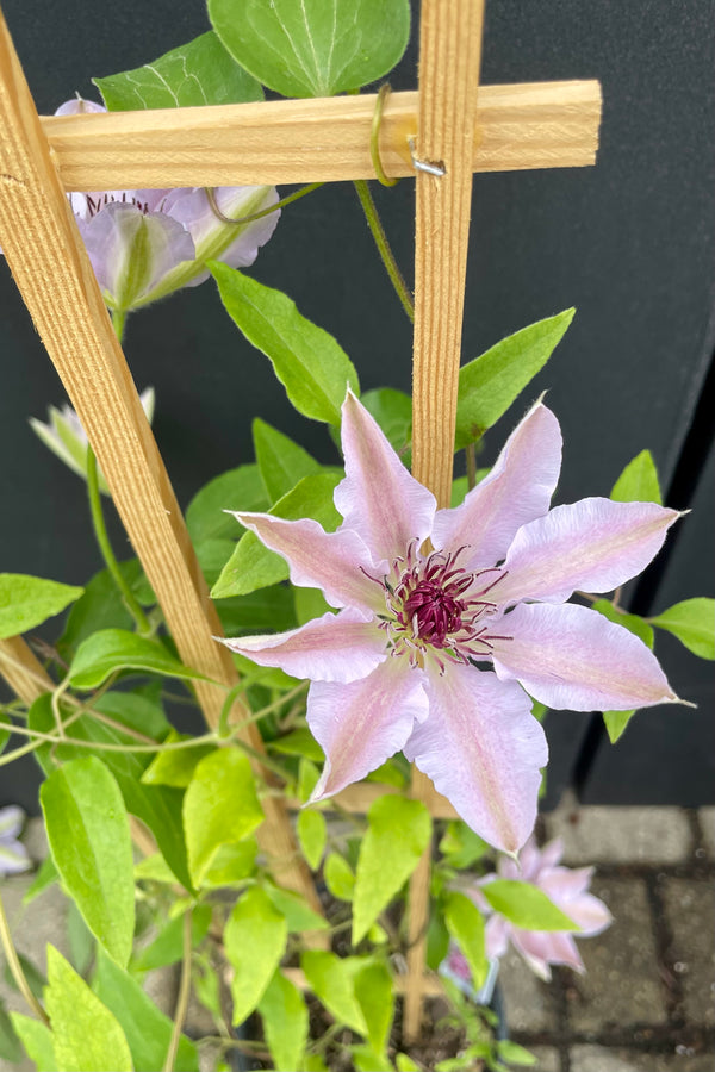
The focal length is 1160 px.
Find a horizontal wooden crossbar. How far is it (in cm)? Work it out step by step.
Location: (318, 138)
Opposite edges: (56, 153), (600, 119)
Apparent size = √((600 - 56)² + (153 - 119)²) = 545 px
True size ≈ 15.2 cm
Distance from the camera = focal length · true size / apparent size = 1160 · 15.2 / 545 = 32.4 cm
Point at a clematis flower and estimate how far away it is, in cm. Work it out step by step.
Location: (460, 621)
Opposite edges: (314, 735), (650, 503)
Apparent size = √((650 - 314)² + (735 - 503)²) = 408 px
True size ≈ 12.9 cm
Distance from the camera = focal length · true size / apparent size = 1160 · 12.9 / 408 = 36.7 cm
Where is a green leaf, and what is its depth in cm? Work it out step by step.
Location: (92, 851)
Opposite edges: (70, 760), (123, 965)
Apparent size = √((123 - 70)² + (965 - 760)²) = 212 px
True size ≈ 7.5 cm
Distance from the camera = focal length · true size / apparent size = 1160 · 7.5 / 212 = 41.0 cm
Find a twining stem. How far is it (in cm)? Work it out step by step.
Location: (109, 548)
Opposite edges: (87, 446), (142, 634)
Apparent size = √((142 - 87)² + (634 - 446)²) = 196 px
True size ≈ 7.8 cm
Distance from the camera = focal length · true size / apparent size = 1160 · 7.8 / 196 = 46.2 cm
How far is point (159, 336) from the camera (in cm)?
58.9
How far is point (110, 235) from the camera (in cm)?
37.5
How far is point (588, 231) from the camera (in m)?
0.53
